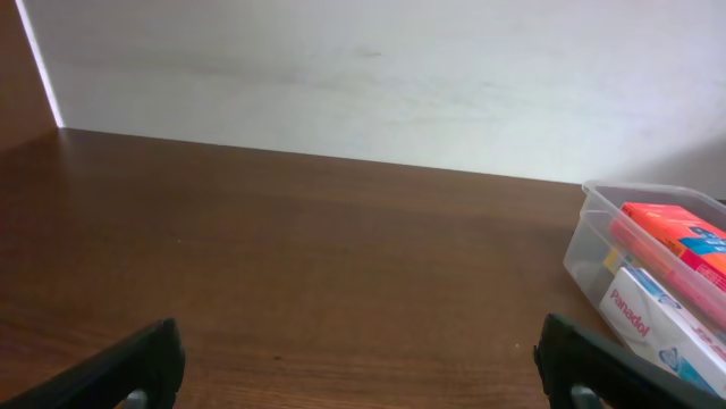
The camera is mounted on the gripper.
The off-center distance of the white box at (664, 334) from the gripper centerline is 23.9 cm to the right.
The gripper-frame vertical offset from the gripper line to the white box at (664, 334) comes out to 14.8 cm down.
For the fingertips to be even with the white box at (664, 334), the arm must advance 14.5 cm.
